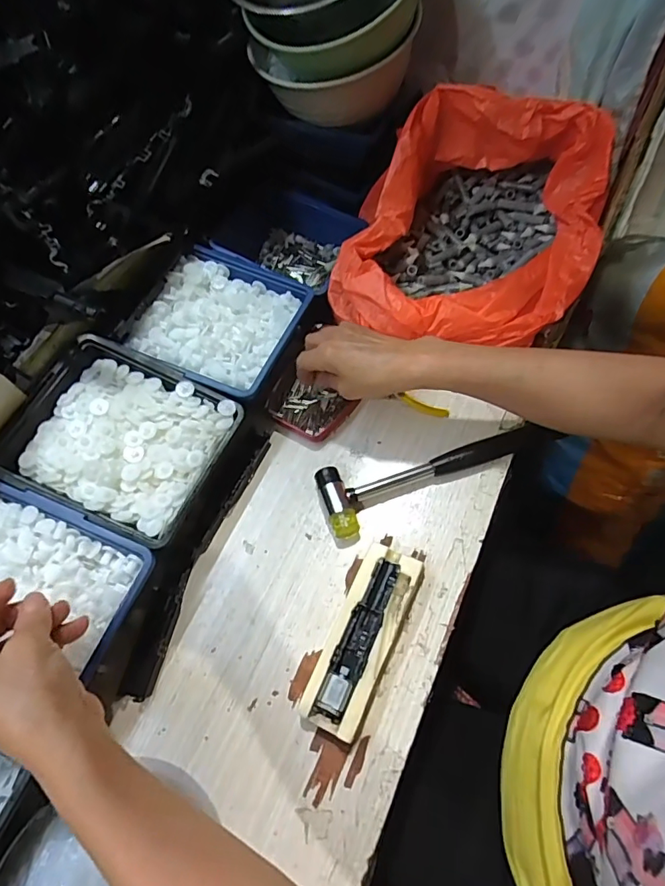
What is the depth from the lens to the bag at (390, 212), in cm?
47.0
